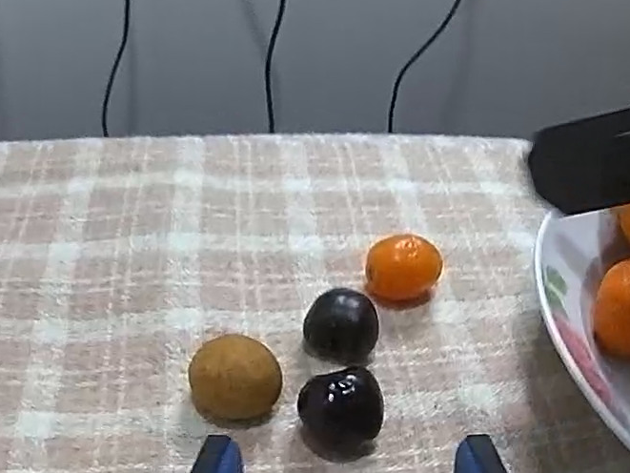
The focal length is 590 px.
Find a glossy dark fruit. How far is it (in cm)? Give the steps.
Position in the image: (341, 325)
Edges: (306, 316), (378, 334)
Apparent span = √((378 - 306)² + (334 - 316)²) = 74 px
True span ≈ 2.4 cm
Distance from the camera = focal length · true span / apparent span = 590 · 2.4 / 74 = 19.1 cm
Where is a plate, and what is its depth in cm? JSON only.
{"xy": [575, 248], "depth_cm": 22.2}
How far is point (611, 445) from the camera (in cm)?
19.0
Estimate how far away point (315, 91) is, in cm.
46.5
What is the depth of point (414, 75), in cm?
47.3
